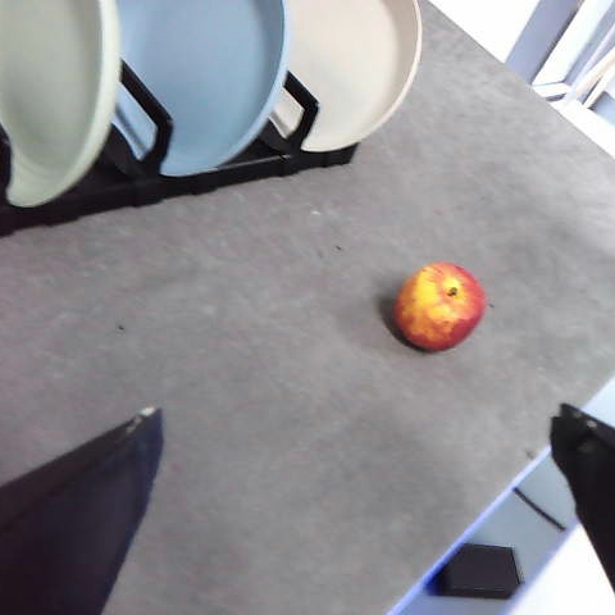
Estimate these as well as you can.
Q1. remaining gripper advance to the apple located at <440, 306>? Give it in centimeters. Return JSON.
A1. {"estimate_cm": 32}

Q2. remaining gripper advance to the green plate located at <31, 90>? Give it in centimeters. Return JSON.
A2. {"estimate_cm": 33}

Q3. To center the gripper on the apple located at <440, 306>, go left or right? Return JSON.
A3. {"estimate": "right"}

Q4. need to line up on the green plate located at <31, 90>, how much each way
Give it in centimeters. Return JSON. Use signs: + is left and down.
A4. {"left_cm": 24, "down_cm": -7}

